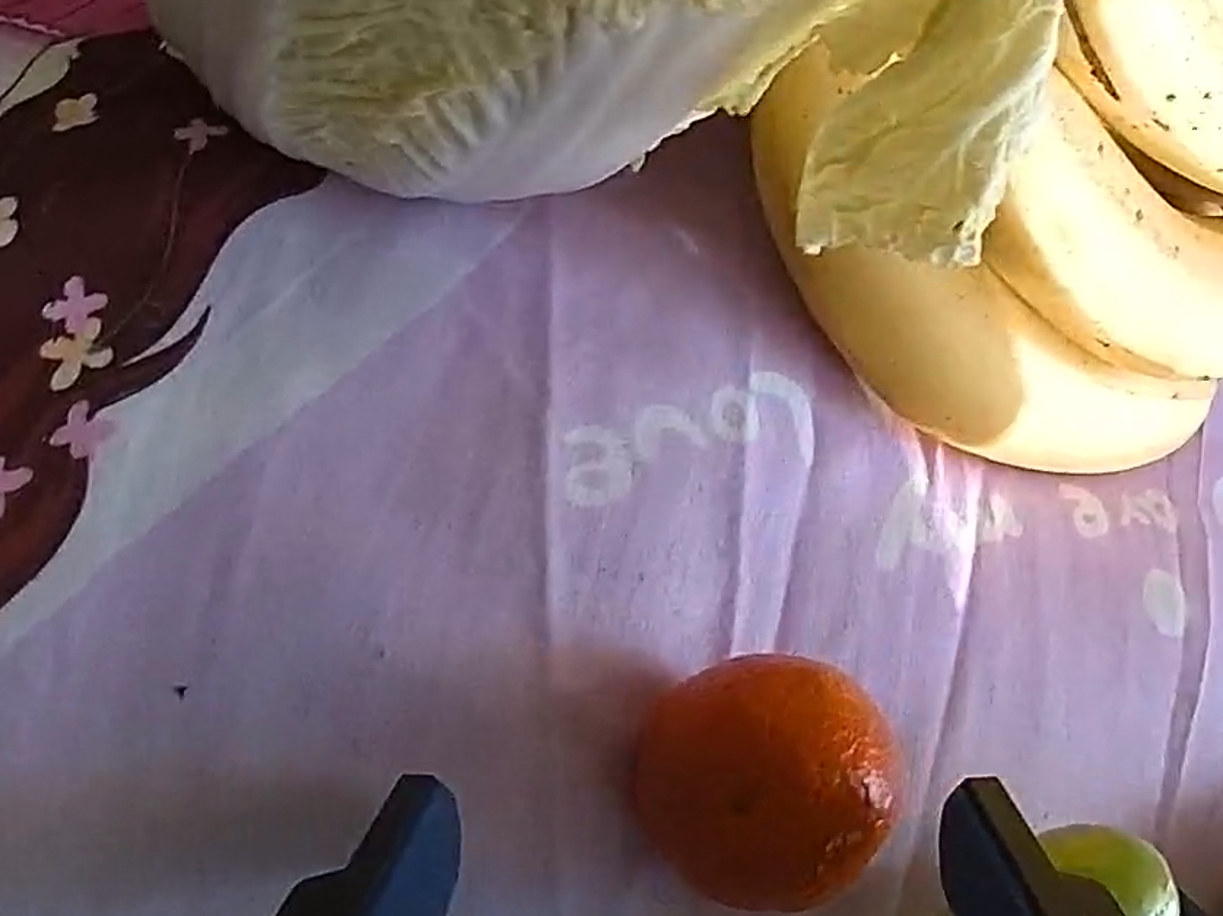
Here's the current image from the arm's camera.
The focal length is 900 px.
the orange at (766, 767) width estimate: 4.0 cm
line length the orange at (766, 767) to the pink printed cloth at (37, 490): 12.0 cm
